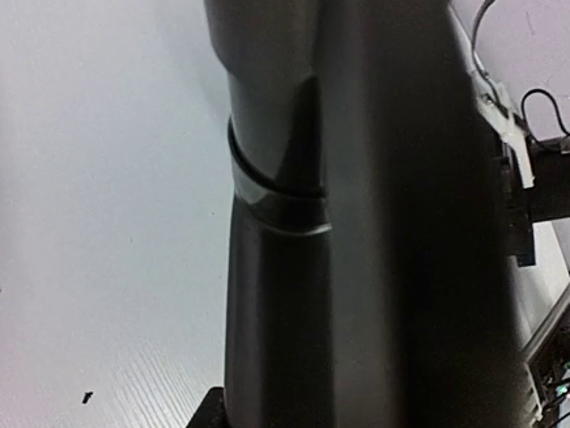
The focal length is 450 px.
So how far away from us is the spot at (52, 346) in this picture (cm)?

27.9 centimeters.

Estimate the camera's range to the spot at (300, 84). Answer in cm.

5.5 centimeters.

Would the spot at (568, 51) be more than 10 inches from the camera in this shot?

Yes.

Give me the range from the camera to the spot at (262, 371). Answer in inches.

3.1 inches.

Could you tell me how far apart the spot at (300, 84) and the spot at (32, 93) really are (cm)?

33.9 centimeters.

